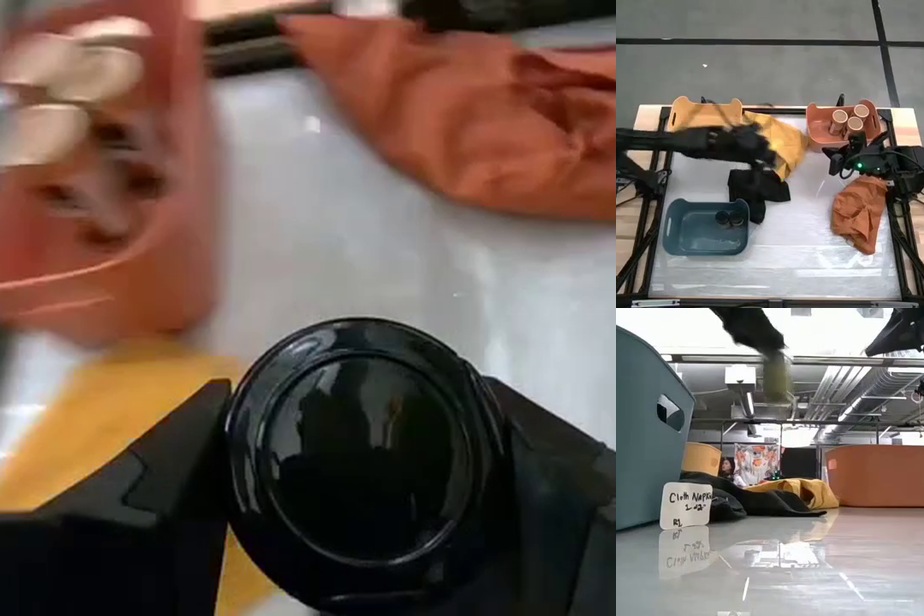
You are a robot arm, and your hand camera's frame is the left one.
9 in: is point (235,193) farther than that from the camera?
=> Yes
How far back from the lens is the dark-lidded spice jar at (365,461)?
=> Close to 8.2 cm.
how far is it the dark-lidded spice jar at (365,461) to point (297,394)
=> 1.4 cm or so.
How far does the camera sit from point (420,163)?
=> Roughly 42.7 cm from the viewpoint.
